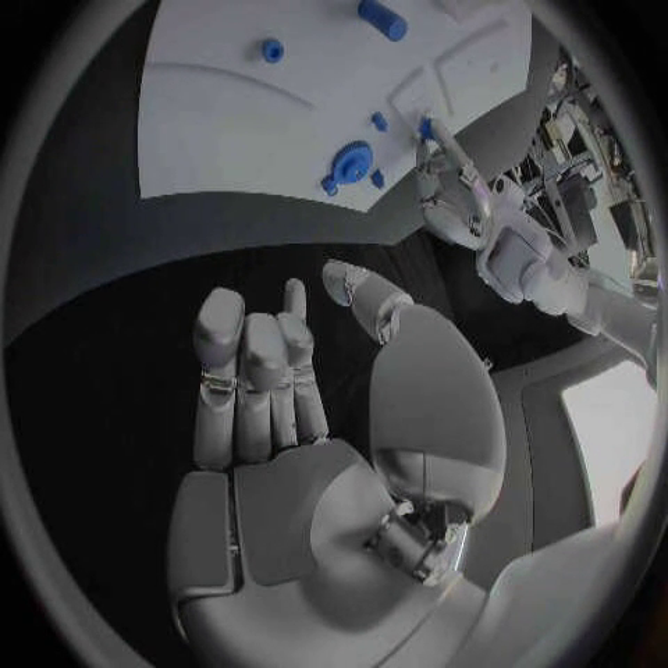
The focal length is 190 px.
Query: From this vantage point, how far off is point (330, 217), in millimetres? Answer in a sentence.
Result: The estimated depth of point (330, 217) from the camera is 356 mm.
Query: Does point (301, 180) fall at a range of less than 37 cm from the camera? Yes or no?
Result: Yes.
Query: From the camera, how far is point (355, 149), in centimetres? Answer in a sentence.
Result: Point (355, 149) is at a depth of 19.0 cm.
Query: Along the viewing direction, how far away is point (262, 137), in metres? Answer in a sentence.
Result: The camera is separated from point (262, 137) by 0.138 m.
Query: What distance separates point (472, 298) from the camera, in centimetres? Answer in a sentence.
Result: The camera is separated from point (472, 298) by 221.4 cm.
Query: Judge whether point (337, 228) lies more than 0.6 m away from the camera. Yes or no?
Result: No.
